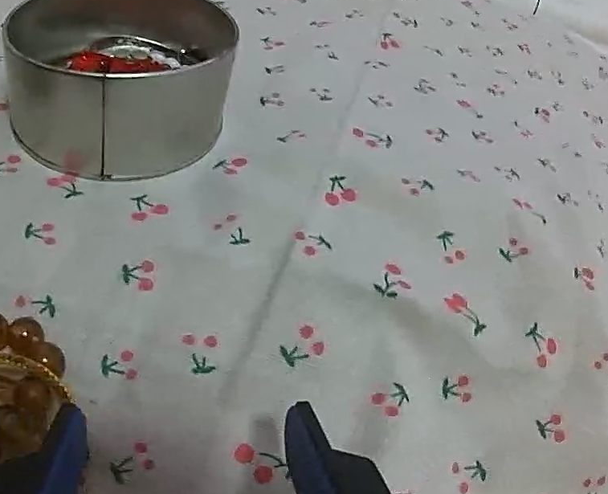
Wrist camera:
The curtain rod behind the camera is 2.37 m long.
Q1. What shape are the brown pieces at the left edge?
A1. Round, like beads

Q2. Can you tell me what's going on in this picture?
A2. A gripper's dark jaws reach over a white cherry-print cloth, with a round metal tin holding something red at the top left and some brown beads at the left edge.

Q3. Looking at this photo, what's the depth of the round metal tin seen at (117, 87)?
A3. 0.155 metres, roughly.

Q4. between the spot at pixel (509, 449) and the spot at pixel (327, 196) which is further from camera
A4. The spot at pixel (327, 196) is farther.

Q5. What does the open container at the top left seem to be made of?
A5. Shiny silver metal

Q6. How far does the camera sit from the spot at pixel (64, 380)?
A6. Roughly 0.128 metres.

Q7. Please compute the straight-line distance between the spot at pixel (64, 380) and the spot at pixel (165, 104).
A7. Straight line: 0.102 metres.

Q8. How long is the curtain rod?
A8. The curtain rod is 2.37 m long.

